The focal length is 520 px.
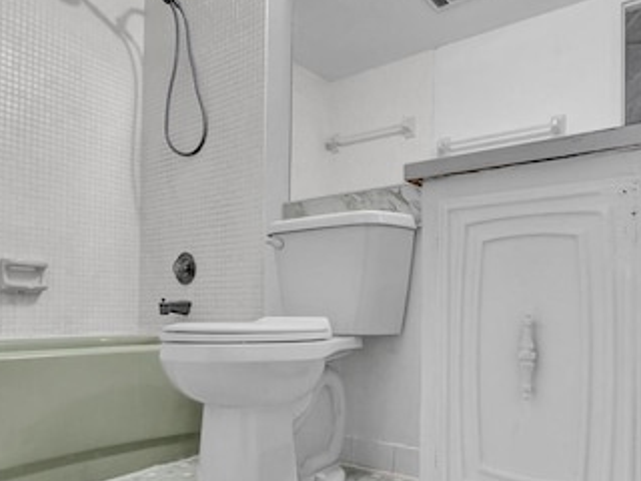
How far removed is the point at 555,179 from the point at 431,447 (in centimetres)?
52

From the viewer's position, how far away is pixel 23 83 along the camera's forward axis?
6.82ft

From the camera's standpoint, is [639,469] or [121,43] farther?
[121,43]

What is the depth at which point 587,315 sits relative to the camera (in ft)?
2.74

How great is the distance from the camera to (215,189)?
7.03 feet

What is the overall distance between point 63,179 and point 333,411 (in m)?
1.49

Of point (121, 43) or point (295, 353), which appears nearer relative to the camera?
point (295, 353)

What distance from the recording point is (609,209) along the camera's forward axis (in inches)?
33.0

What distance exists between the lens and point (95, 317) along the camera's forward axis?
219cm

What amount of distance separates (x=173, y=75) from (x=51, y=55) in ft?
1.63

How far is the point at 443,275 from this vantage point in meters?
0.99

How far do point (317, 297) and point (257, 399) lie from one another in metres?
0.47

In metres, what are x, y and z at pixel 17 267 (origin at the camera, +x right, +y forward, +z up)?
(-1.18, 1.94, -0.11)

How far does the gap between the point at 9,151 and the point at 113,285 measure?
26.4 inches

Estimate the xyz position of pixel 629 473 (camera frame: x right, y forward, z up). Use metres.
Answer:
(0.46, 0.77, -0.35)

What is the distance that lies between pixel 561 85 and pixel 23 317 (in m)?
2.01

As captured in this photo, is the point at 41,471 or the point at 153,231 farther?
the point at 153,231

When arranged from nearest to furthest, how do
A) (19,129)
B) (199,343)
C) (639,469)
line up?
(639,469), (199,343), (19,129)

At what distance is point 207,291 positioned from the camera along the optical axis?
6.86ft

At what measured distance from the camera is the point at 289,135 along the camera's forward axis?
6.86 feet

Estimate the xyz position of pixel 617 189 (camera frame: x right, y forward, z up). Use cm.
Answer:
(45, 84, 7)

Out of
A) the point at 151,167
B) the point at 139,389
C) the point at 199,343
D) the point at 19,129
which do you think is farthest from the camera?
the point at 151,167

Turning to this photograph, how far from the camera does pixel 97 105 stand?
2330 millimetres
